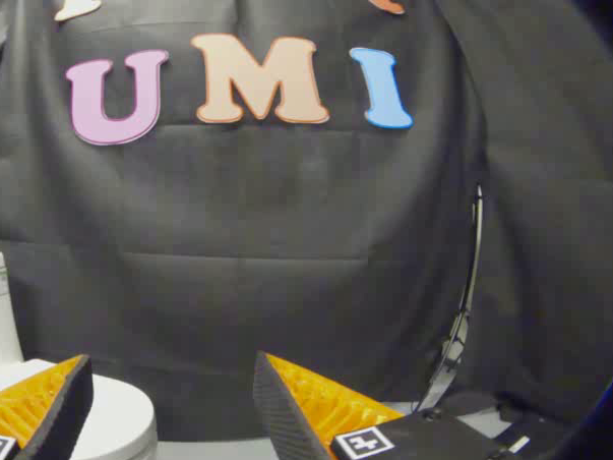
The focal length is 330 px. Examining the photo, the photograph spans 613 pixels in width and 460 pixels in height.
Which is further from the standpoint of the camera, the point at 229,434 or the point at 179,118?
the point at 229,434

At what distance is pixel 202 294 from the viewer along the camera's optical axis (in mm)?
772

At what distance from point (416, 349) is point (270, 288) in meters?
0.551

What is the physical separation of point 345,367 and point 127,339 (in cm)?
61.5

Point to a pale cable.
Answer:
[463,311]

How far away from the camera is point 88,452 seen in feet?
0.922

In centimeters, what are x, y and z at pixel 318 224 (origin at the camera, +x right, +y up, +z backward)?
(3.2, 1.6, -84.0)

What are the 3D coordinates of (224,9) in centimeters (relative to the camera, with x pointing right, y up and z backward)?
(-16.3, 73.9, -75.9)

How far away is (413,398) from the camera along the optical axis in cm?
101.7

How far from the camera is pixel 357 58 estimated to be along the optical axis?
0.870 metres

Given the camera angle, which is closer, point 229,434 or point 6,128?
point 6,128

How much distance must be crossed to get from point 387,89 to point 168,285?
87.9 cm

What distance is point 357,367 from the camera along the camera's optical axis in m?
0.904

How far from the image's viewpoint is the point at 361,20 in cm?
87.7

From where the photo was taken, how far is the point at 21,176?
0.650 m

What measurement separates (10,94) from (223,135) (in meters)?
0.682

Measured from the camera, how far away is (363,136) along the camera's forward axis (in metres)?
0.875
